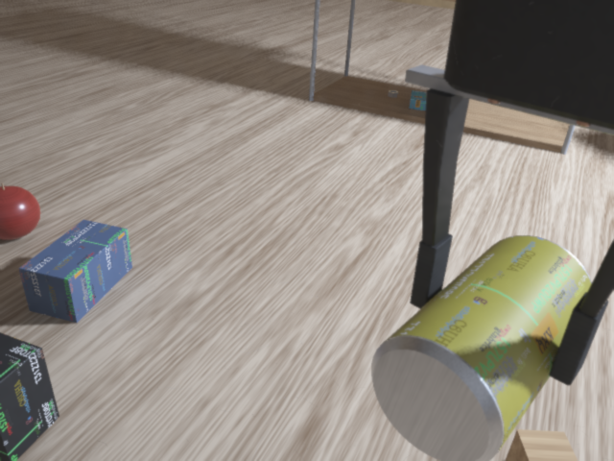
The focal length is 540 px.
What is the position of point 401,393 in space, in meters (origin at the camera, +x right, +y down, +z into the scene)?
(0.043, 0.074, 0.246)

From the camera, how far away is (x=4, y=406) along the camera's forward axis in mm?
473

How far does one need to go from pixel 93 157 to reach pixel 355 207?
1.769 feet

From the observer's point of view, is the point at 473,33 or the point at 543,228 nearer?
the point at 473,33

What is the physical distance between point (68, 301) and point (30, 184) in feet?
1.369

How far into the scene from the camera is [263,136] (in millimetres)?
1241

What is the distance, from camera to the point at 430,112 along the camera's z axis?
9.40 inches

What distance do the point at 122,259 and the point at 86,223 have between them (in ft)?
0.232

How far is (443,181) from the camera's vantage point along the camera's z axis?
10.04 inches

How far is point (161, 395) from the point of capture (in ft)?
1.907

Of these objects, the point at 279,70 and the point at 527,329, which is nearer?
the point at 527,329

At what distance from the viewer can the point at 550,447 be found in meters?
0.499

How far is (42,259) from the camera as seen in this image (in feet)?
2.187

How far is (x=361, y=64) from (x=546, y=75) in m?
1.763

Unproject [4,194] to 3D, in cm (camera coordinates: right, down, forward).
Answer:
(-43.8, -5.2, 78.2)

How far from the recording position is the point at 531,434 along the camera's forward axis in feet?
1.674

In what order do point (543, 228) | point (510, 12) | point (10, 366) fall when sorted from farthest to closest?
point (543, 228) → point (10, 366) → point (510, 12)
